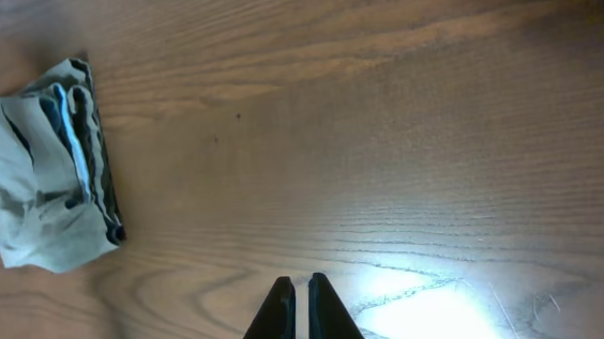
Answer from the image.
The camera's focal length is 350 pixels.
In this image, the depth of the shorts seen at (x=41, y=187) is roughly 0.493 meters.
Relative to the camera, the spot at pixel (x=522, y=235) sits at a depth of 0.251 meters.
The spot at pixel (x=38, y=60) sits 0.524 meters from the camera.
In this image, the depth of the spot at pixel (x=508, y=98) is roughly 0.250 meters.
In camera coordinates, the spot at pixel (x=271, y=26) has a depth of 0.335 meters.
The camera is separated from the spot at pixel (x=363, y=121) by 0.300 meters.
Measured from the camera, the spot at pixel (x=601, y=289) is 0.233 meters away.
